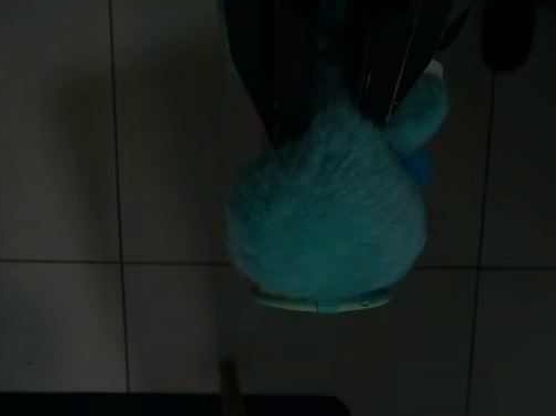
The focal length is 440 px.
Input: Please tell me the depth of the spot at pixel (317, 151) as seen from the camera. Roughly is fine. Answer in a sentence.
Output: The scene depth at the spot at pixel (317, 151) is 86 mm.
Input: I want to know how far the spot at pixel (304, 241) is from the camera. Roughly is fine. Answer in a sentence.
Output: Measured from the camera, the spot at pixel (304, 241) is 97 mm away.
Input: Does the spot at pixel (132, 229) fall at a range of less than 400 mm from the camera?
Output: no
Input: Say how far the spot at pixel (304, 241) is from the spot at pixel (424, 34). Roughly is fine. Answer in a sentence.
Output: From the spot at pixel (304, 241) to the spot at pixel (424, 34) it is 48 mm.
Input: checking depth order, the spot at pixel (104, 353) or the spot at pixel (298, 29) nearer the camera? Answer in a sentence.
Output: Depth-wise, of the spot at pixel (104, 353) and the spot at pixel (298, 29), the nearer is the spot at pixel (298, 29).
